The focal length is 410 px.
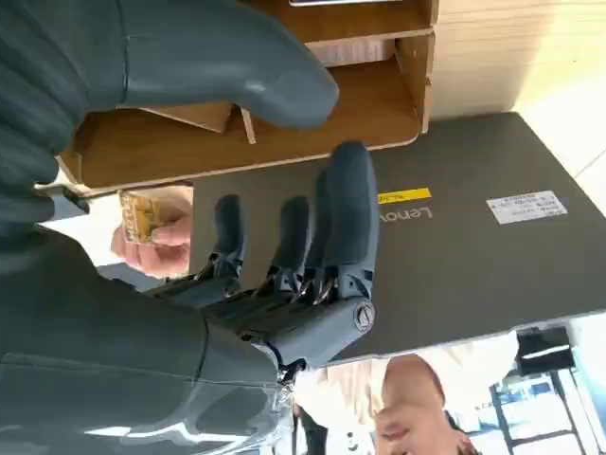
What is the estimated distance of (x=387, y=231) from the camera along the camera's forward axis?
0.359 meters

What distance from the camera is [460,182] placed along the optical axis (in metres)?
0.394

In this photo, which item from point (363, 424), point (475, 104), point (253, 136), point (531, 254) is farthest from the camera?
point (363, 424)

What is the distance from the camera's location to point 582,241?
0.336m

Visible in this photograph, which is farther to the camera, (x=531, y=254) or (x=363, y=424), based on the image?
(x=363, y=424)

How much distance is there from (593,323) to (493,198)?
3.549 m

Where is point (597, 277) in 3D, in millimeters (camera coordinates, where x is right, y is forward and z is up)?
(240, 312, -40)

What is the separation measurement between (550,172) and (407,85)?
23.1 centimetres

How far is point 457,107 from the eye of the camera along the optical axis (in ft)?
1.484

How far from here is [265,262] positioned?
0.346 metres

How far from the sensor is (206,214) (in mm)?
382

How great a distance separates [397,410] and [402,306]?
1.556ft

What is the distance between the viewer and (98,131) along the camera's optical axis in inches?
9.77

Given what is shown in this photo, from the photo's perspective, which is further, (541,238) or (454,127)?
(454,127)

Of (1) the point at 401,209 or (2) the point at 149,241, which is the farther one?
(2) the point at 149,241

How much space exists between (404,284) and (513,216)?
0.130 metres

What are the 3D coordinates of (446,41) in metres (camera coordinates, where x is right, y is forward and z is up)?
(0.131, 0.364, 0.170)

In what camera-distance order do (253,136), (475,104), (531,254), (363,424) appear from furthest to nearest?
(363,424), (475,104), (531,254), (253,136)

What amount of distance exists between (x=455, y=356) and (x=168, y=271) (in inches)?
23.36

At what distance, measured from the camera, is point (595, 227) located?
0.343 meters

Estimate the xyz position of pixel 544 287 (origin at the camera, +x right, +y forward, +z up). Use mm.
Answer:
(193, 310, -48)

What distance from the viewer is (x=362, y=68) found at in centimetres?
26.8

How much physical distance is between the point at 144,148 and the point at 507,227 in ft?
0.982
